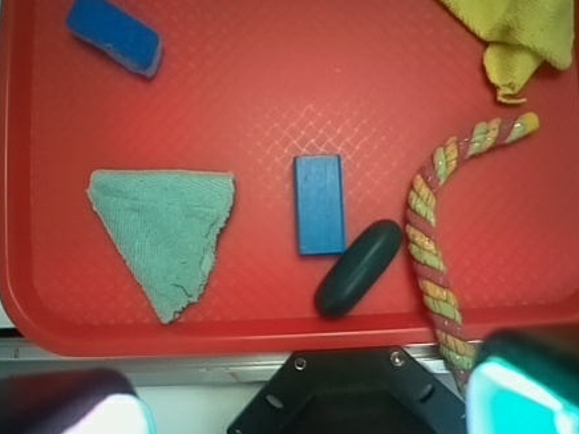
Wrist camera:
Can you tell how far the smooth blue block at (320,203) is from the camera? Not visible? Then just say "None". 27.7 centimeters.
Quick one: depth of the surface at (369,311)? 27.7 centimeters.
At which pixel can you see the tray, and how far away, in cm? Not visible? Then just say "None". (311,325), 27.1 centimeters
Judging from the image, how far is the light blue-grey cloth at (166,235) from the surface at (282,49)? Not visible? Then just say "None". 14.6 centimeters.
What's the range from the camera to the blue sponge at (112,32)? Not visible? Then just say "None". 28.9 centimeters.
